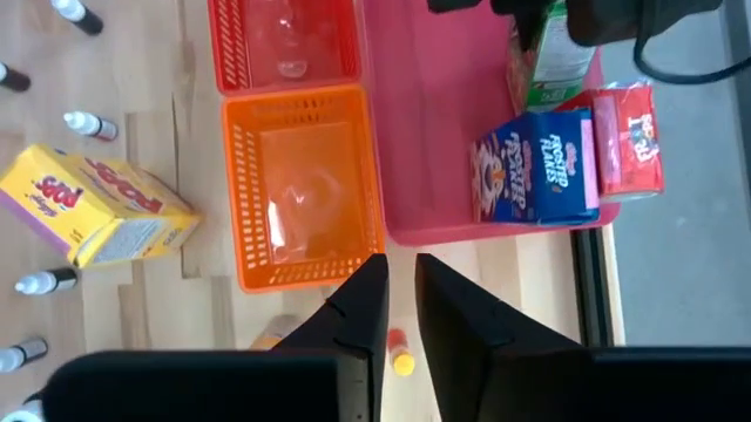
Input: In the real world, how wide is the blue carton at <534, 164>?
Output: 6.9 cm
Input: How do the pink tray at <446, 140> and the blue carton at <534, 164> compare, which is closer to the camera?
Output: the blue carton
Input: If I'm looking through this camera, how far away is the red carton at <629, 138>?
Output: 23.2 cm
